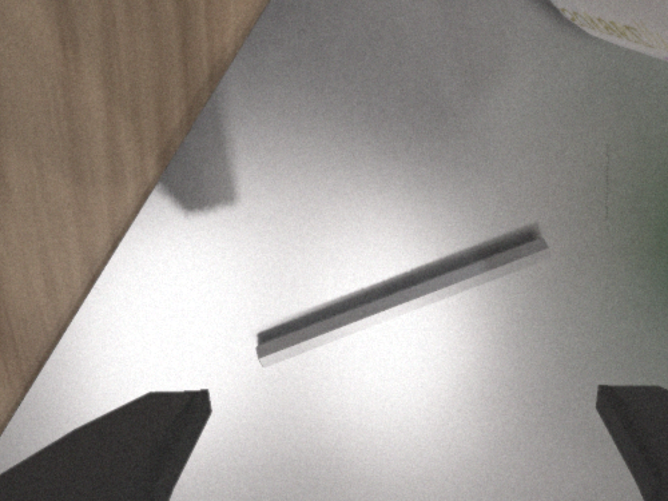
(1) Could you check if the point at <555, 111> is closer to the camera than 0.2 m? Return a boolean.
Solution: True
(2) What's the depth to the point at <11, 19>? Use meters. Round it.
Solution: 0.09 m.
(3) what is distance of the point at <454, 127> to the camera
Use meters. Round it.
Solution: 0.11 m.
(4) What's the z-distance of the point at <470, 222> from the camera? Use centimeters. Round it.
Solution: 12 cm.
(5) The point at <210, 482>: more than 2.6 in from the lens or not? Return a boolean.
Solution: True
